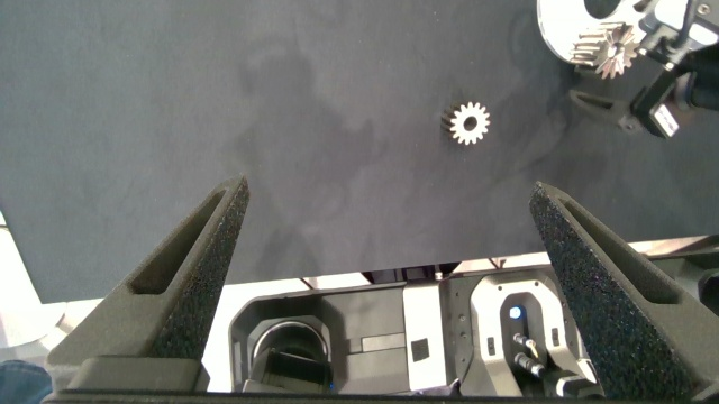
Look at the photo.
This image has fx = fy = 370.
Q: At what distance from the camera does the spot at pixel (263, 94) appear?
A: 33.9 centimetres
Q: Tell me how far into the scene the spot at pixel (254, 170) sits, measured from the camera.
A: 36.4 centimetres
Q: What's the camera's distance to the spot at pixel (444, 170)?
A: 40.1 centimetres
